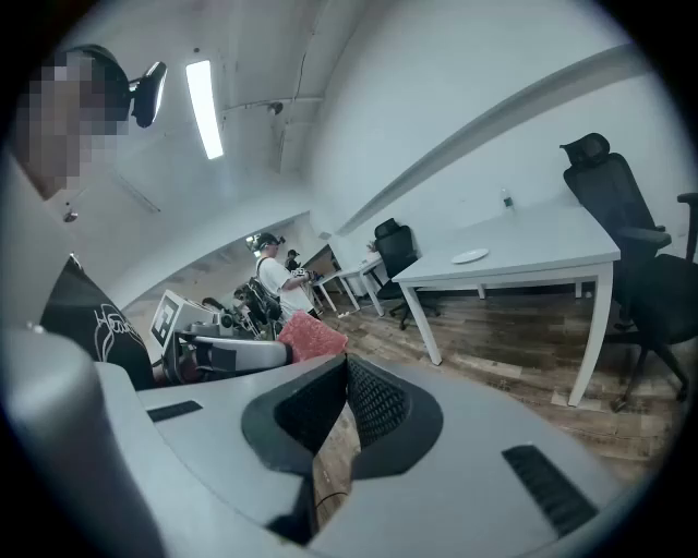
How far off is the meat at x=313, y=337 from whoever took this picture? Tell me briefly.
0.16m.

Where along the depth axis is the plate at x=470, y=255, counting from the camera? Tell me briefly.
It's roughly 0.67m from the lens.

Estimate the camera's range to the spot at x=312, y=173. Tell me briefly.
I'd estimate 2.72m.

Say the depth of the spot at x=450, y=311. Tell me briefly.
Roughly 1.58m from the viewpoint.

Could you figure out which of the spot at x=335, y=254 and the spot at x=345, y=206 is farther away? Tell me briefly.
Farther: the spot at x=335, y=254

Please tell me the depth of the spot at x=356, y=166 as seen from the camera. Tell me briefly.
About 1.87m from the camera.

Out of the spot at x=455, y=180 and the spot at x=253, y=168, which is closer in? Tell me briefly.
The spot at x=455, y=180 sits closer.

